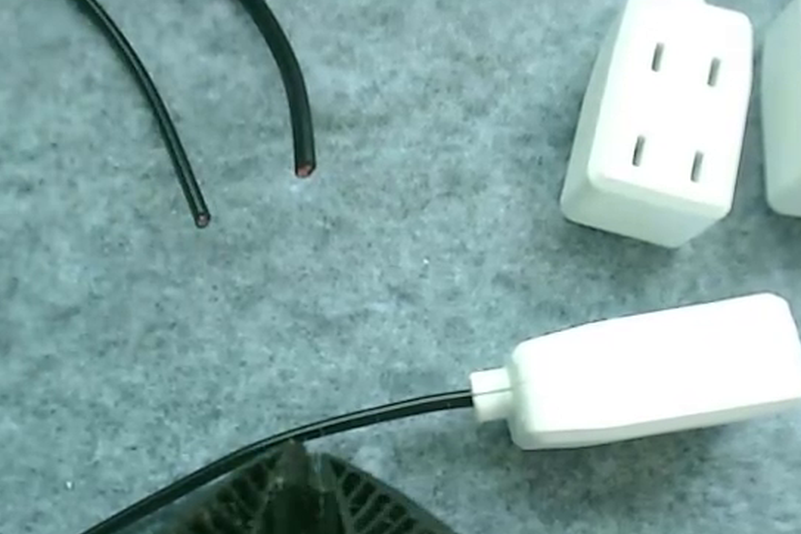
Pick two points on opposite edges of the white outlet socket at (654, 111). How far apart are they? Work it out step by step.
Real size ≈ 3.2 cm
Endpoints: (585, 95), (744, 132)
Size in the image = sqrt((744 - 585)^2 + (132 - 95)^2) = 163 px
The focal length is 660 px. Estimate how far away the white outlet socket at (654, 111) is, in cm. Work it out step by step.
Depth = focal length * real size / size in the image = 660 * 3.2 / 163 = 13.0 cm
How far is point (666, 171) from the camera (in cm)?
13.2
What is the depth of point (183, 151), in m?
0.156
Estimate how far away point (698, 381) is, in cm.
12.0
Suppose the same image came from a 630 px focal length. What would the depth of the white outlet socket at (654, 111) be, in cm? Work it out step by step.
Depth = focal length * real size / size in the image = 630 * 3.2 / 163 = 12.4 cm
